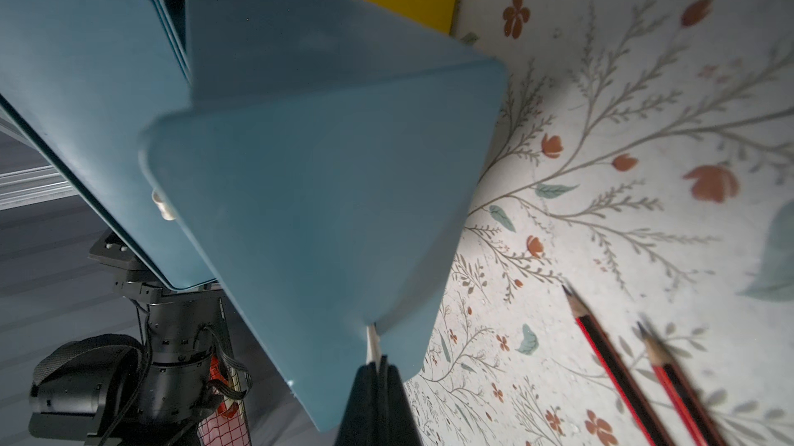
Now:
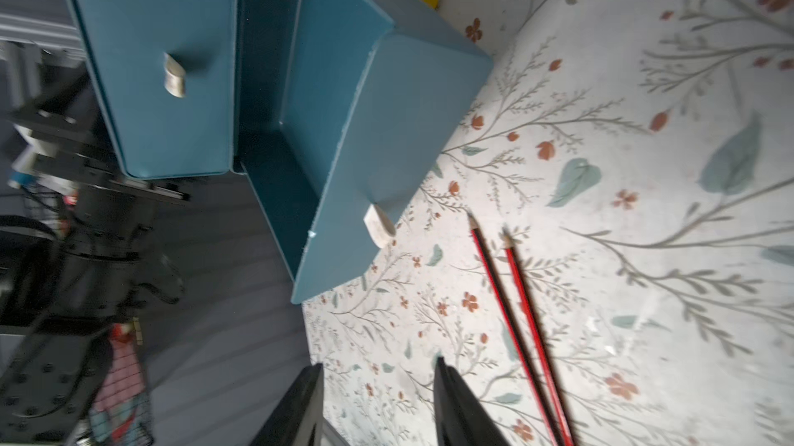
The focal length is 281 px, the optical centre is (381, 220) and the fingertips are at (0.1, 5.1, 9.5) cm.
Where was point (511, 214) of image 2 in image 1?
[652, 299]
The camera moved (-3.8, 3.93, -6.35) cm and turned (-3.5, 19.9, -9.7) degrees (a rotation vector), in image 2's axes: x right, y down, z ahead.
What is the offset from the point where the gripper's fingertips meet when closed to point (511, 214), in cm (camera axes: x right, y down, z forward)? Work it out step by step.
Same point in image 1: (652, 299)
Lens distortion: small
Corrected for the turn = (652, 299) rotated by (3.5, -19.9, 9.7) degrees = (493, 294)
Shift in y = 294 - 214 = 80 px
Pixels from centre = 294 - 220 = 74 px
Depth = (focal length * move down - pixels from centre * move ahead) / shift = (281 * 3.93 - 74 * (-6.35)) / 80 = (1104.33 - (-469.9)) / 80 = 1574.23 / 80 = 19.7 cm
Right of the camera = (x - centre x) * depth / focal length = (511 - 381) * 19.7 / 281 = 9.1 cm
Down from the camera = (y - centre y) * depth / focal length = (214 - 220) * 19.7 / 281 = -0.4 cm
From the fingertips = (right, down, depth) - fingertips = (9.1, -0.4, 19.7) - (0.1, 5.1, 9.5) = (9.0, -5.5, 10.2) cm
If I closed now, would that point be between the fingertips? no
